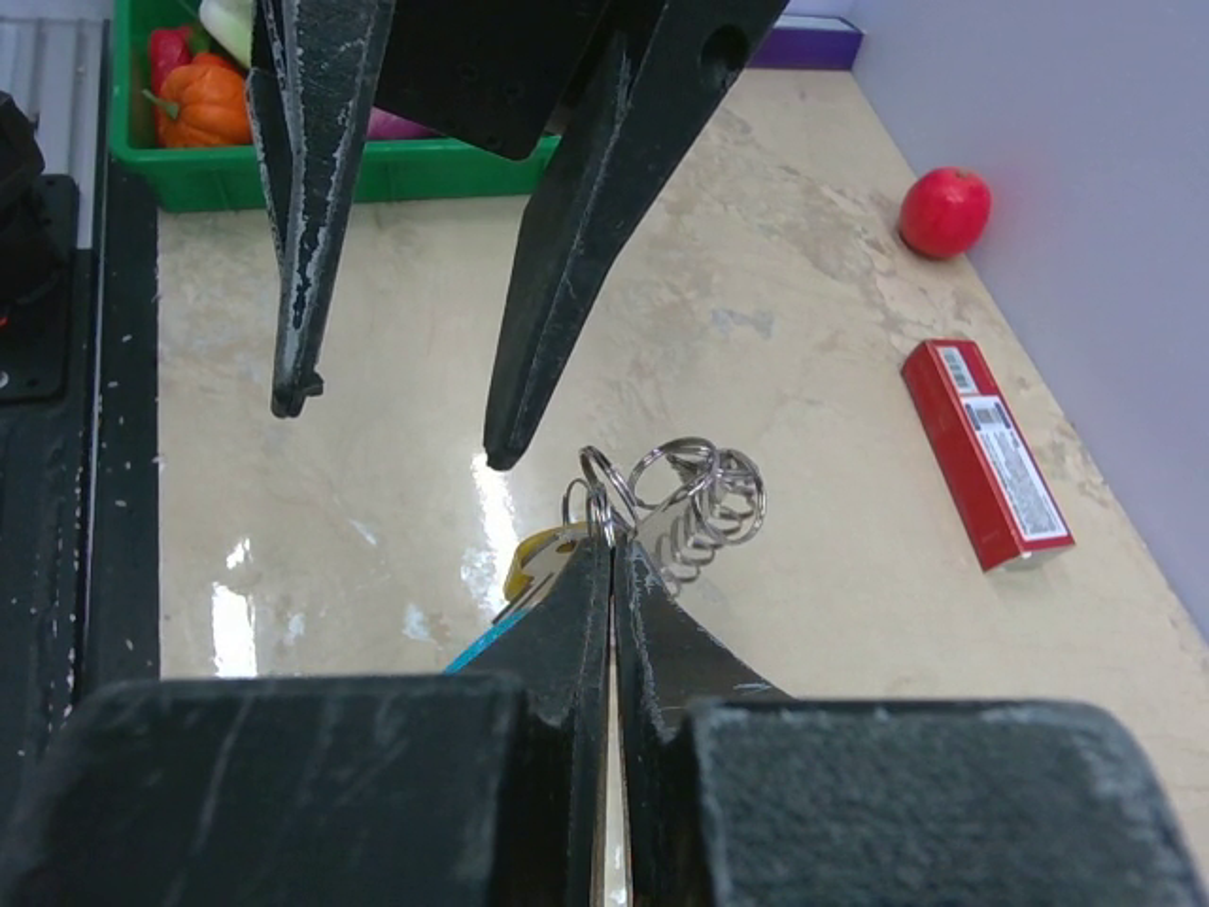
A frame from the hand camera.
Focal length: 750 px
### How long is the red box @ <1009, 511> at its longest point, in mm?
Roughly 187 millimetres.

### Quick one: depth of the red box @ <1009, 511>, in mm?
527 millimetres from the camera.

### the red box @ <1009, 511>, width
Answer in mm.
About 61 millimetres, judging by the image.

